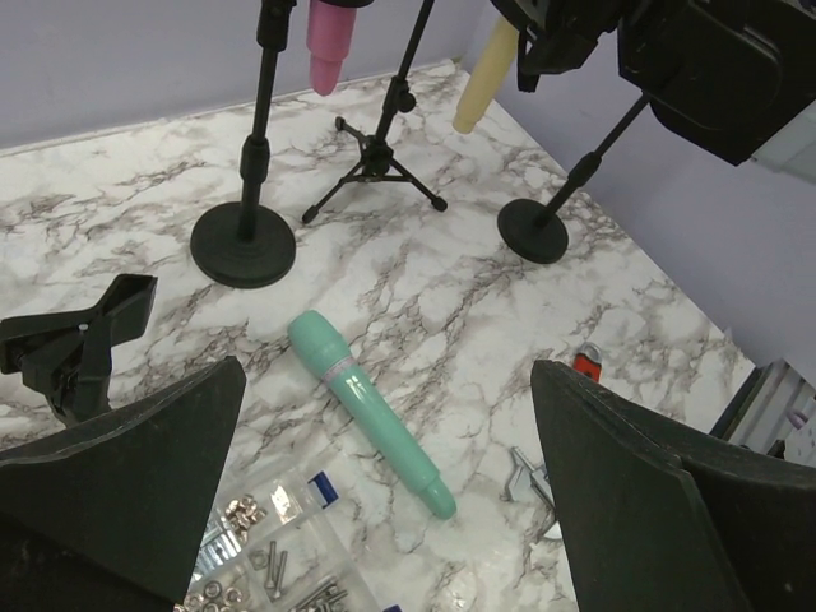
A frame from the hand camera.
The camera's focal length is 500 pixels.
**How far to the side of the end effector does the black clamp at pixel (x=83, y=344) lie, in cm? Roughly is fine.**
15 cm left.

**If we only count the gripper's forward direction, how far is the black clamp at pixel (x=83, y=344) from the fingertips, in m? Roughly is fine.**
Still 0.06 m.

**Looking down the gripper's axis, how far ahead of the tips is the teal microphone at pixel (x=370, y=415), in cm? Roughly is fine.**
It's 14 cm.

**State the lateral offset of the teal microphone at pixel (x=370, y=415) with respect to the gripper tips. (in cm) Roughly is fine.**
3 cm left or so.

